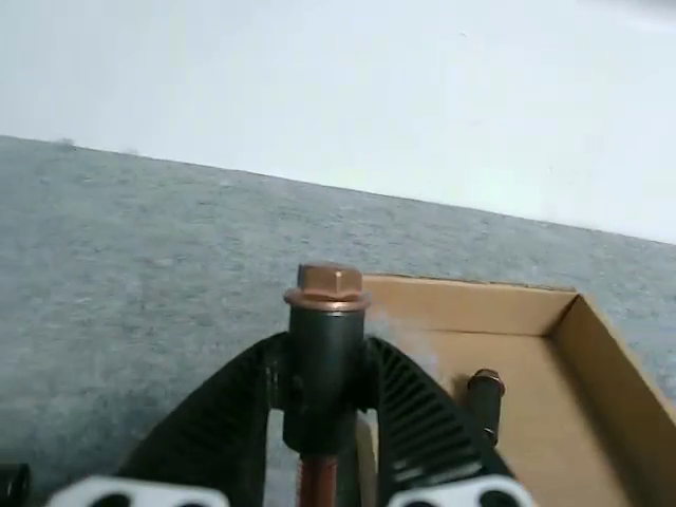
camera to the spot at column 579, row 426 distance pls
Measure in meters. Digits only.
0.266
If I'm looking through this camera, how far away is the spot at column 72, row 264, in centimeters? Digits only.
30.8
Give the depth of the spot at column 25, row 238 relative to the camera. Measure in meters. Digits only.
0.321
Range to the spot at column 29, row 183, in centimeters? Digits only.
37.7
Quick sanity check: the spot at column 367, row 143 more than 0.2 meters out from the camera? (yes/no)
yes
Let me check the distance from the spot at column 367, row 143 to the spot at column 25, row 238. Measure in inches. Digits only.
10.9
